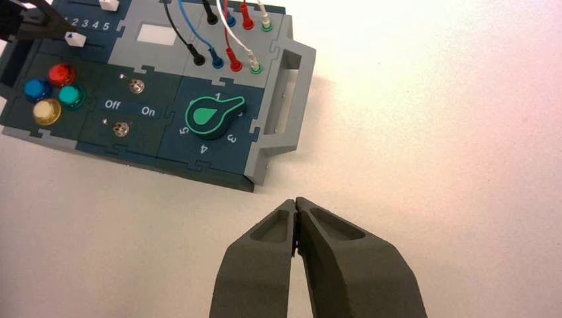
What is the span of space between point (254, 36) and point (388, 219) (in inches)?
10.76

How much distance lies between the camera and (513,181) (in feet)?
1.133

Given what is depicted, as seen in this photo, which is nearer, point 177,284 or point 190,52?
point 190,52

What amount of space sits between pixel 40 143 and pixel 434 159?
48.8 cm

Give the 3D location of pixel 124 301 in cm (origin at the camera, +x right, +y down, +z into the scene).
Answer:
(-19.3, 17.9, 35.5)

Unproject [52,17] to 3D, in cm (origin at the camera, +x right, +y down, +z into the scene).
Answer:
(-24.5, -15.6, 30.5)

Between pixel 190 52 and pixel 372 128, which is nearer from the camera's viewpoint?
pixel 190 52

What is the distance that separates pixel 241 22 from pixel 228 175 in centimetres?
18.4

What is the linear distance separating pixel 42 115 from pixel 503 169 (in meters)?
0.555

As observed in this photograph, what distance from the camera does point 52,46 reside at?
1.143 feet

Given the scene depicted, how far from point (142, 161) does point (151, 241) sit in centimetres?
12.6

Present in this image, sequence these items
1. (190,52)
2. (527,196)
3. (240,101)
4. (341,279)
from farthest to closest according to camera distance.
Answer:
(527,196) > (190,52) > (240,101) > (341,279)

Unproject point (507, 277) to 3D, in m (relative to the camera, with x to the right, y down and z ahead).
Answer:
(0.267, 0.136, 0.322)

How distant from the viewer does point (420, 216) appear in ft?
1.134

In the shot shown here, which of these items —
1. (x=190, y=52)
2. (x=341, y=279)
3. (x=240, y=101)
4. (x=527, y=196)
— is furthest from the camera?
(x=527, y=196)

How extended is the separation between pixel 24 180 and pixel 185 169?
29.3 cm

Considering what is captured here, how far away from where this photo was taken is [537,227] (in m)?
0.331

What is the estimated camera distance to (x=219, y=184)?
1.176 ft

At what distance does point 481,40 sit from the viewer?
0.392 metres

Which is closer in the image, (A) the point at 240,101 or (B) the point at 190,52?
(A) the point at 240,101

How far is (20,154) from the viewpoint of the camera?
0.417m

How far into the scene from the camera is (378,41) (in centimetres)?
40.6

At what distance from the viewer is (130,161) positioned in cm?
30.9
